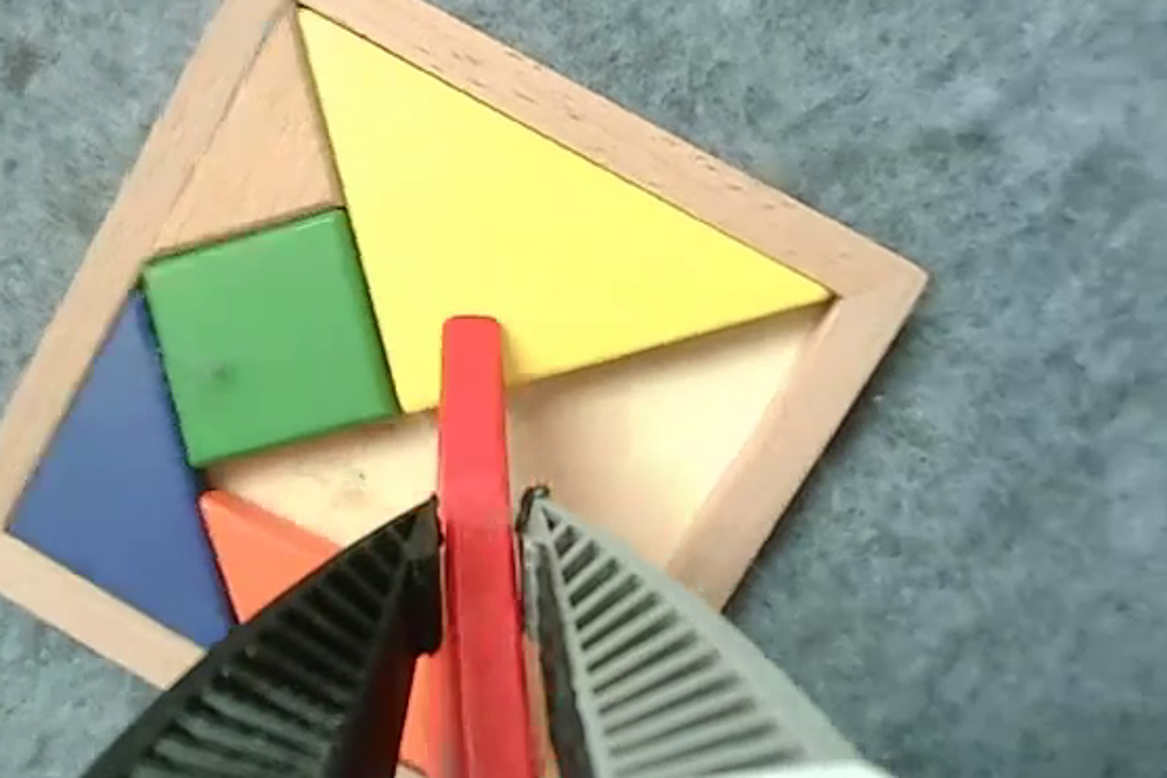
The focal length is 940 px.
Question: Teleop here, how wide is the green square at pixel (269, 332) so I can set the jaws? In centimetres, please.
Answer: 3.6 cm

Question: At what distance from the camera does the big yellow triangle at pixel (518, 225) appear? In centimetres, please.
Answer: 14.8 cm

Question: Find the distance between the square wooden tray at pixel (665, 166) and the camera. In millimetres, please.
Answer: 145 mm

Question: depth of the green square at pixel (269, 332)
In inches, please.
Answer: 6.0 in

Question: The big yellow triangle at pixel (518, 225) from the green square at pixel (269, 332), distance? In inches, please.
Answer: 1.7 in

